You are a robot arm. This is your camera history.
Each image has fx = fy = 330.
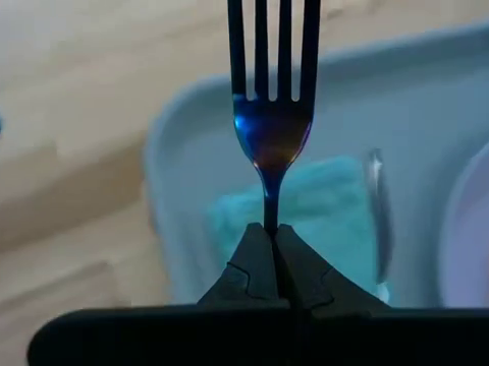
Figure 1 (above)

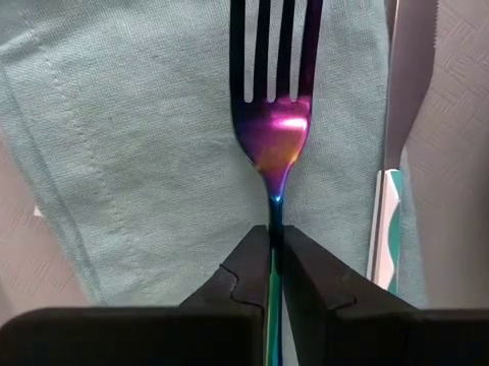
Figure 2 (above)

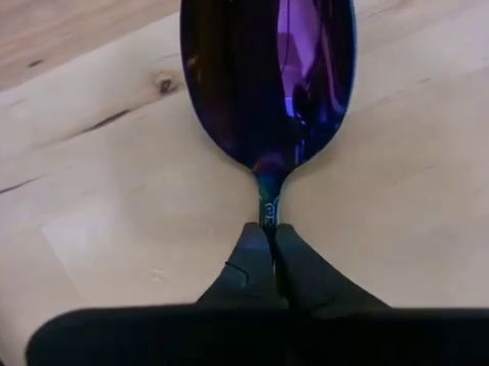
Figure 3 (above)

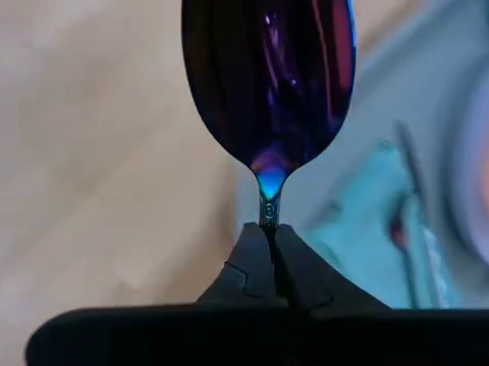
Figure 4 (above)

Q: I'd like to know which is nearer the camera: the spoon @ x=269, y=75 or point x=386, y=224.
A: Weighing the spoon @ x=269, y=75 against point x=386, y=224 for camera distance, the nearer is the spoon @ x=269, y=75.
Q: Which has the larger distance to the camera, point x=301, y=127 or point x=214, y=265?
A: Between point x=214, y=265 and point x=301, y=127, the one that lies farther from the camera is point x=214, y=265.
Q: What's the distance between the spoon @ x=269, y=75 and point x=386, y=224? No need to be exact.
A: The vector from the spoon @ x=269, y=75 to point x=386, y=224 has a length of 10 inches.
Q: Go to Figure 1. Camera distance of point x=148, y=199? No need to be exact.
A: The depth at point x=148, y=199 is 11 inches.
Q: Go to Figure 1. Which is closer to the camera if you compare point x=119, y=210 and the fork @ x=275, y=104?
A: Comparing point x=119, y=210 and the fork @ x=275, y=104, the smaller distance from the camera belongs to the fork @ x=275, y=104.
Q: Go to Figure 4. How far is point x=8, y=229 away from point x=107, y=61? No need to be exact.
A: Taking depth into account, point x=8, y=229 and point x=107, y=61 are 4 inches apart.
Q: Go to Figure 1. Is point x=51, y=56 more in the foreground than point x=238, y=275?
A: nope
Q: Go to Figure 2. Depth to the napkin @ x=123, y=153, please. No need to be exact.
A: The photo places the napkin @ x=123, y=153 at a depth of 4 inches.
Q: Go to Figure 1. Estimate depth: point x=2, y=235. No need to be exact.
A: The camera sees point x=2, y=235 at a depth of 10 inches.
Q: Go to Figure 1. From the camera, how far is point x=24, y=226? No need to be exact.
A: The distance between the lens and point x=24, y=226 is 10 inches.
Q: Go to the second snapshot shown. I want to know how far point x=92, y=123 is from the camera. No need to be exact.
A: The camera sees point x=92, y=123 at a depth of 4 inches.
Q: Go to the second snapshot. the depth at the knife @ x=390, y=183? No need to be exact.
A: The photo places the knife @ x=390, y=183 at a depth of 5 inches.
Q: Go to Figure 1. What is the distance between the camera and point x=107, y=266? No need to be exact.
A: The distance between the lens and point x=107, y=266 is 10 inches.
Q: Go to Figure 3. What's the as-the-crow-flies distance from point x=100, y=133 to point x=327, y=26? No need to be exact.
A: From point x=100, y=133 to point x=327, y=26 it is 3 inches.
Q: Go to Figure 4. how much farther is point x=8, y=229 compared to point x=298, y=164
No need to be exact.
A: Point x=8, y=229 is more remote from the camera than point x=298, y=164 by 3 inches.
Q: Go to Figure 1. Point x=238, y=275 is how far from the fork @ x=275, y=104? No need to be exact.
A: Measured point to point, the fork @ x=275, y=104 and point x=238, y=275 are 2 inches apart.
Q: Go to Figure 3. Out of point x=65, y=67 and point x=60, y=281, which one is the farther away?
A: Comparing how far point x=65, y=67 and point x=60, y=281 are from the camera, the farther is point x=60, y=281.
